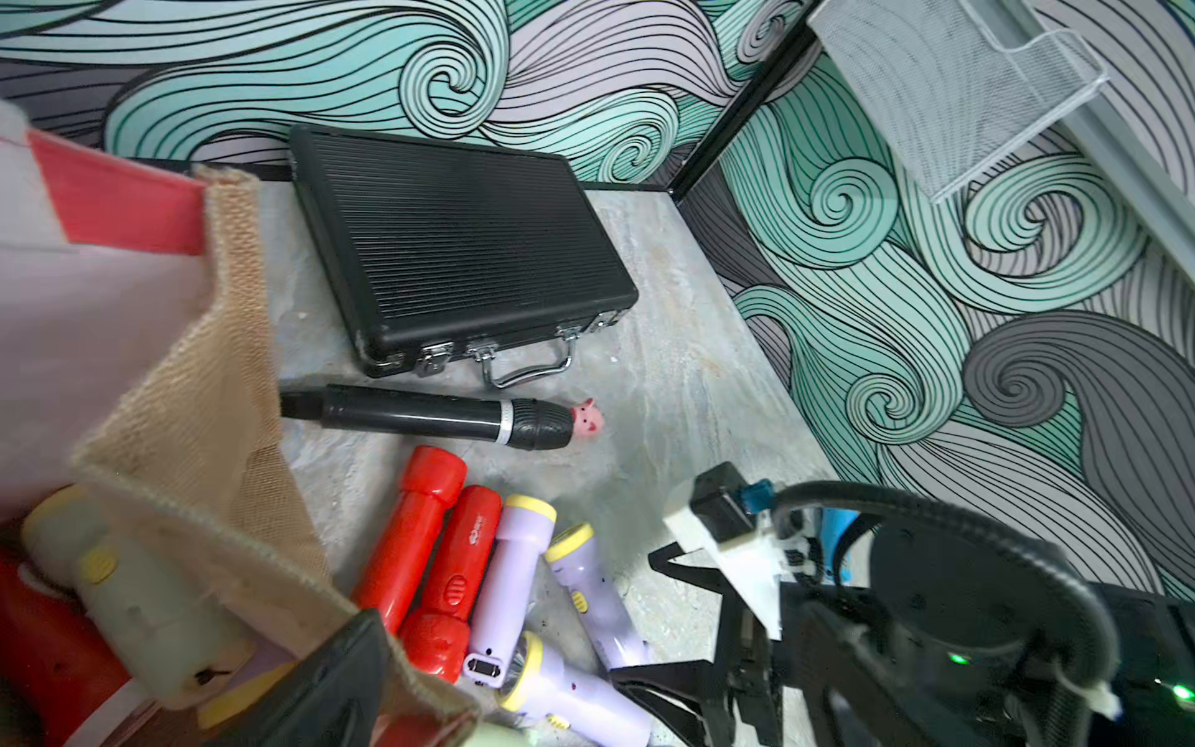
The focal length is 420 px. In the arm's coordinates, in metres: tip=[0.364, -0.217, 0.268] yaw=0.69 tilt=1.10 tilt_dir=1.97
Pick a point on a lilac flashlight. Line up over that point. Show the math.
Lilac flashlight: at (529, 517)
Spot straight below the gripper: (413, 645)
Error right in the picture: about 0.069 m
Error up in the picture: about 0.082 m
Picture right, in the arm's axes = (cos(yaw), sin(yaw)) = (cos(0.69), sin(0.69)) = (0.771, 0.637)
Picture up, in the arm's axes = (-sin(yaw), cos(yaw)) = (-0.637, 0.771)
Move = error right * picture right + error up * picture up = 0.069 * (0.771, 0.637) + 0.082 * (-0.637, 0.771) = (0.001, 0.107) m
New position = tip + move = (0.364, -0.217) + (0.001, 0.107) = (0.365, -0.110) m
Length of the move = sqrt(0.001^2 + 0.107^2) = 0.107 m
Lined up before the move (within 0.02 m)? 0.107 >= 0.02, so no
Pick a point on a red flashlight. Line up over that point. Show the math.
Red flashlight: at (433, 478)
Spot straight below the gripper: (413, 645)
Error right in the picture: about -0.009 m (measured in the arm's xy plane; from this camera angle, the point appears right of the landing spot)
Error up in the picture: about 0.099 m
Picture right, in the arm's axes = (cos(yaw), sin(yaw)) = (cos(0.69), sin(0.69)) = (0.771, 0.637)
Picture up, in the arm's axes = (-sin(yaw), cos(yaw)) = (-0.637, 0.771)
Move = error right * picture right + error up * picture up = -0.009 * (0.771, 0.637) + 0.099 * (-0.637, 0.771) = (-0.070, 0.071) m
New position = tip + move = (0.364, -0.217) + (-0.070, 0.071) = (0.294, -0.146) m
Length of the move = sqrt((-0.070)^2 + 0.071^2) = 0.100 m
Lined up before the move (within 0.02 m)? 0.100 >= 0.02, so no
